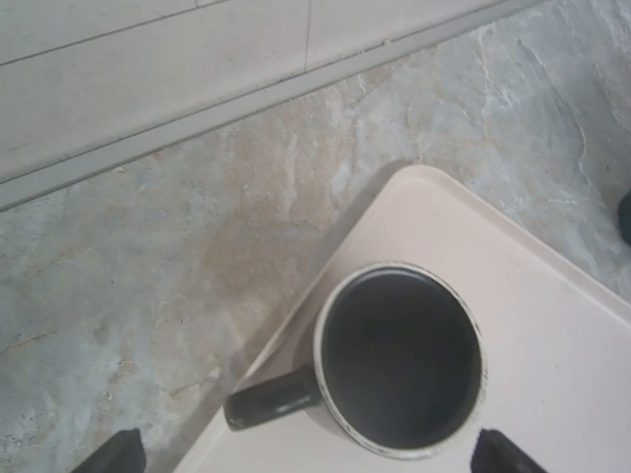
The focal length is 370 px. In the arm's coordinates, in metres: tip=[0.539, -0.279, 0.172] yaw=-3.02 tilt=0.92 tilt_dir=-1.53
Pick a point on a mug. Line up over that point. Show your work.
Mug: at (397, 368)
Spot straight below the gripper: (278, 437)
Gap right in the picture ≈ 0.049 m
Gap up in the picture ≈ 0.027 m
Picture right, in the arm's axes = (cos(yaw), sin(yaw)) = (cos(-3.02), sin(-3.02)) = (-0.993, -0.121)
Picture up, in the arm's axes = (-sin(yaw), cos(yaw)) = (0.121, -0.993)
Move = gap right × picture right + gap up × picture up = 0.049 × (-0.993, -0.121) + 0.027 × (0.121, -0.993) = (-0.045, -0.033) m
New position = tip + move = (0.539, -0.279) + (-0.045, -0.033) = (0.494, -0.312) m
Distance to move = √((-0.045)² + (-0.033)²) = 0.056 m
Already lined up (within 0.02 m)? 0.056 ≥ 0.02, so no
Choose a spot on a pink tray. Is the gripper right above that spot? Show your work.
Pink tray: at (598, 388)
Spot straight below the gripper: (278, 437)
Gap right in the picture ≈ 0.231 m
Gap up in the picture ≈ 0.026 m
Picture right, in the arm's axes = (cos(yaw), sin(yaw)) = (cos(-3.02), sin(-3.02)) = (-0.993, -0.121)
Picture up, in the arm's axes = (-sin(yaw), cos(yaw)) = (0.121, -0.993)
Move = gap right × picture right + gap up × picture up = 0.231 × (-0.993, -0.121) + 0.026 × (0.121, -0.993) = (-0.226, -0.054) m
New position = tip + move = (0.539, -0.279) + (-0.226, -0.054) = (0.313, -0.333) m
Distance to move = √((-0.226)² + (-0.054)²) = 0.232 m
Lined up (within 0.02 m)? 0.232 ≥ 0.02, so no
